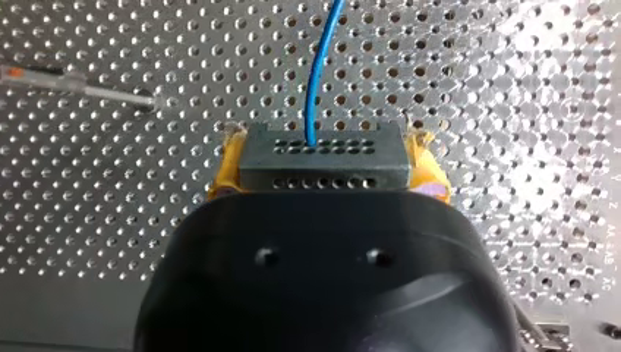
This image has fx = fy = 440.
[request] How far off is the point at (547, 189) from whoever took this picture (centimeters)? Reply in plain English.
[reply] Along the camera's viewing axis, the point at (547, 189) is 33.0 cm out.
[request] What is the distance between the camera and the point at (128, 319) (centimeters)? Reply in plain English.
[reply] Relative to the camera, the point at (128, 319) sits at a depth of 39.0 cm.
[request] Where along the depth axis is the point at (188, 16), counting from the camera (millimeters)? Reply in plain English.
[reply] The distance from the camera to the point at (188, 16) is 356 mm.
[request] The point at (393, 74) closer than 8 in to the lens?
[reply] no
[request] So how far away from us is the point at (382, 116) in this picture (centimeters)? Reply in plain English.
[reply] Seen from the camera, the point at (382, 116) lies at a depth of 34.2 cm.
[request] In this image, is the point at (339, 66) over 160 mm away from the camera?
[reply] yes
